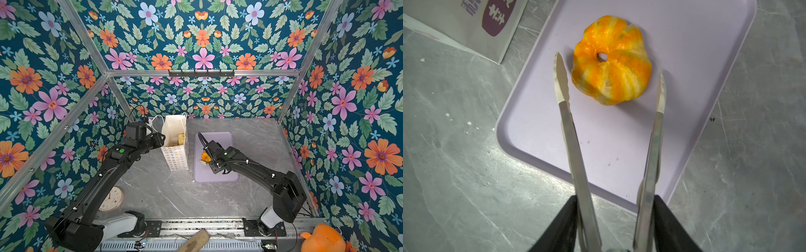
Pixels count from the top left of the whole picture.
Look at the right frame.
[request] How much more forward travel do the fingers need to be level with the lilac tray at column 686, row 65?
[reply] About 7.0 in.
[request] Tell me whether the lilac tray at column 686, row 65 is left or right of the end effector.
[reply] Hmm, right.
